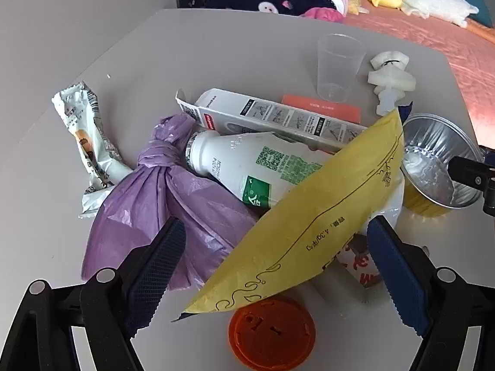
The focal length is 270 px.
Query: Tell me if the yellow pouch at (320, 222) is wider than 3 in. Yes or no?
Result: No
